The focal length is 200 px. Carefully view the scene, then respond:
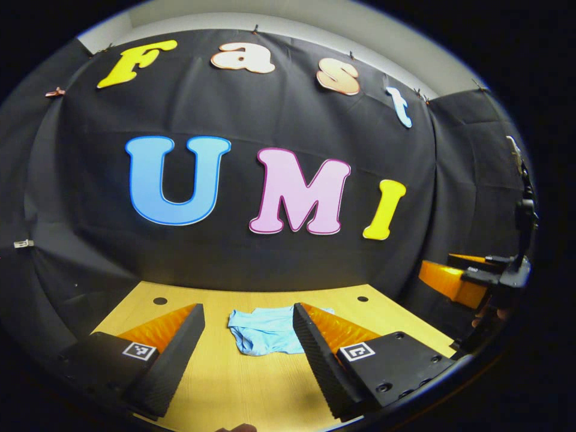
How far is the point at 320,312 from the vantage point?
125 mm

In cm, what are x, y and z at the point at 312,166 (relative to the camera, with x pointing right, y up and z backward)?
(8.7, 18.5, -61.6)

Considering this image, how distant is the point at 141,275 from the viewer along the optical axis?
0.552 metres

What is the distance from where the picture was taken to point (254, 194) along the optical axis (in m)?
0.582

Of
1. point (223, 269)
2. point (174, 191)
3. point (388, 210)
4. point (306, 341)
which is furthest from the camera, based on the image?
point (388, 210)

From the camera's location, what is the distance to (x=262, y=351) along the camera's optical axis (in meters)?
0.378

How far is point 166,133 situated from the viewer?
1.446 feet

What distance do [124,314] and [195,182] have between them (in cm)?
54.6

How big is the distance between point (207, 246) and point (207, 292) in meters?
0.234

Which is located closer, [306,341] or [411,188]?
[306,341]

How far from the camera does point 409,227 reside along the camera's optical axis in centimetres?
82.6

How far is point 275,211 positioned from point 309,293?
0.451 m

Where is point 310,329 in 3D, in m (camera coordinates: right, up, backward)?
(0.018, -0.079, -0.100)

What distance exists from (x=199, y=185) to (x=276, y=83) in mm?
494

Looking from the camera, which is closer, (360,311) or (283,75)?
(283,75)

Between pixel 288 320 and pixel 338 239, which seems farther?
pixel 338 239

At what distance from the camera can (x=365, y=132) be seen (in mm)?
653

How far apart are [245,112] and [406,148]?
0.724 metres

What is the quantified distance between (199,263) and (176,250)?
99mm

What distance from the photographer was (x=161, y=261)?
0.559 m

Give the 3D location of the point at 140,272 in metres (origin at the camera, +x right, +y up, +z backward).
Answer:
(-0.555, -0.249, -0.544)

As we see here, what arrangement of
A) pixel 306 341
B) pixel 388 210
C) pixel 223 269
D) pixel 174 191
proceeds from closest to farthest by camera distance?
pixel 306 341 < pixel 174 191 < pixel 223 269 < pixel 388 210

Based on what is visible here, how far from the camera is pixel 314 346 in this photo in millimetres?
86
